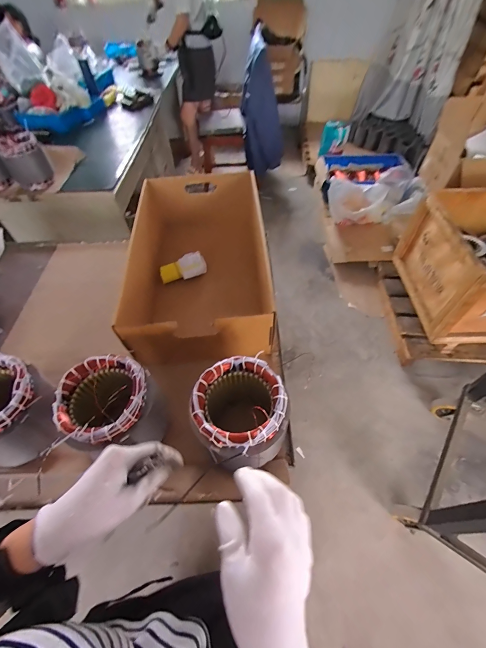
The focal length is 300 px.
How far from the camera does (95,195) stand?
1237 mm

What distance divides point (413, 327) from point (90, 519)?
1.67 metres

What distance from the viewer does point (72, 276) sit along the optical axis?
88.5 cm

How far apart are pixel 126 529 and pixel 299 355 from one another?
1.09 m

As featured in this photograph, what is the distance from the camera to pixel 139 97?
183.1 cm

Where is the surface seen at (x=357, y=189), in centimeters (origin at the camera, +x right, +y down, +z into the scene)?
(78.2, -91.9, 201.1)

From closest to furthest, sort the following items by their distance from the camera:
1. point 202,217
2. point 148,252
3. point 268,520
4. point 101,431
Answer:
point 268,520
point 101,431
point 148,252
point 202,217

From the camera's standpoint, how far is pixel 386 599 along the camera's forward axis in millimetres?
1104

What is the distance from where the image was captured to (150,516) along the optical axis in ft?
3.82

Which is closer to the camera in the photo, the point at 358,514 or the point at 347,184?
the point at 358,514

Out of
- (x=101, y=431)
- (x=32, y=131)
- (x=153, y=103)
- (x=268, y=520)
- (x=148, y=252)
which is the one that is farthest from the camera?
(x=153, y=103)

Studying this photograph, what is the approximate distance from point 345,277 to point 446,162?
3.178 ft

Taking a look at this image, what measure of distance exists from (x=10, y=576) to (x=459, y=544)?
48.31 inches

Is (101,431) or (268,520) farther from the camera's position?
(101,431)

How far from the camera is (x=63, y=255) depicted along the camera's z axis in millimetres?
888

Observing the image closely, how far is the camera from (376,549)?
3.799ft

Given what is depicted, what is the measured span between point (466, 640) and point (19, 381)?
64.01 inches

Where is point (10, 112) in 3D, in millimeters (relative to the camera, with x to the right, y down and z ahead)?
(-1158, -1053, 1473)

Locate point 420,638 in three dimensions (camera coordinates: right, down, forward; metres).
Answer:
(0.631, 1.122, 1.053)

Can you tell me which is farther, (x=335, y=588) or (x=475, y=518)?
(x=335, y=588)

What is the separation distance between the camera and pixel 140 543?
3.719 feet

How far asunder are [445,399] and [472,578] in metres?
0.67

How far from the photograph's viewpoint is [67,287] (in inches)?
34.20
